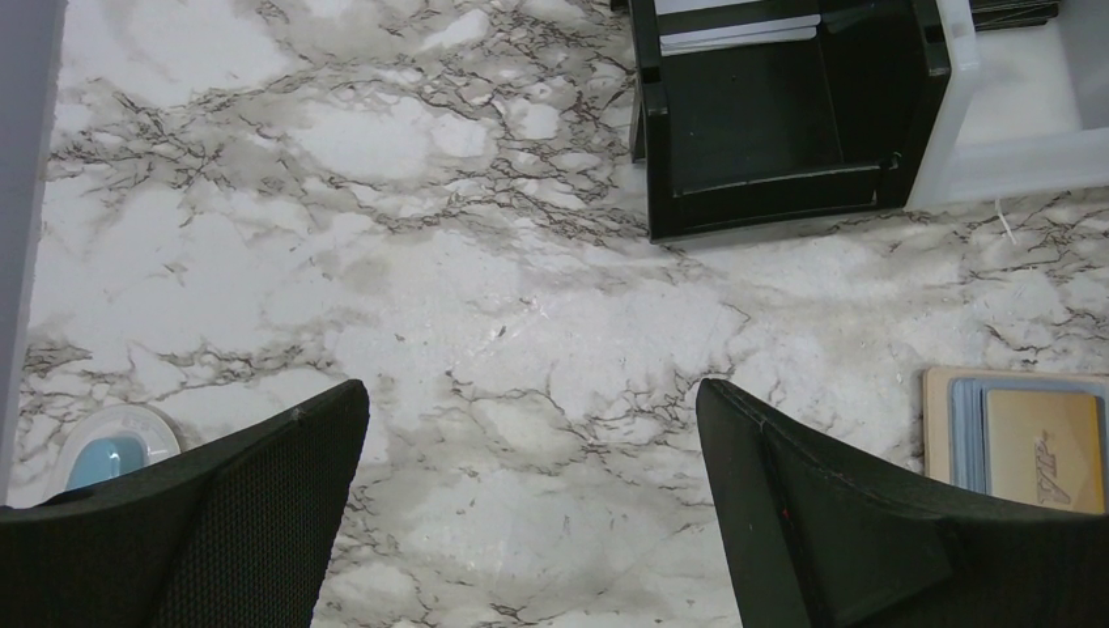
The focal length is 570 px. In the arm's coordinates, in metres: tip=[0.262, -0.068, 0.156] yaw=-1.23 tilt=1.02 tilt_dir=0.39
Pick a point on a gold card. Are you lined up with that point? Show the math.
Gold card: at (1041, 424)
Going straight down, the gripper lands at: (565, 397)
Offset right in the image ≈ 0.224 m
Offset up in the image ≈ -0.012 m
Image right, in the arm's axes = (cos(yaw), sin(yaw)) = (cos(-1.23), sin(-1.23)) = (0.334, -0.942)
Image up, in the arm's axes = (-sin(yaw), cos(yaw)) = (0.942, 0.334)
Move = offset right × image right + offset up × image up = 0.224 × (0.334, -0.942) + (-0.012) × (0.942, 0.334) = (0.064, -0.215) m
Goal = tip + move = (0.262, -0.068) + (0.064, -0.215) = (0.326, -0.283) m
Distance to move = √(0.064² + (-0.215)²) = 0.224 m
Lined up (within 0.02 m)? 0.224 ≥ 0.02, so no
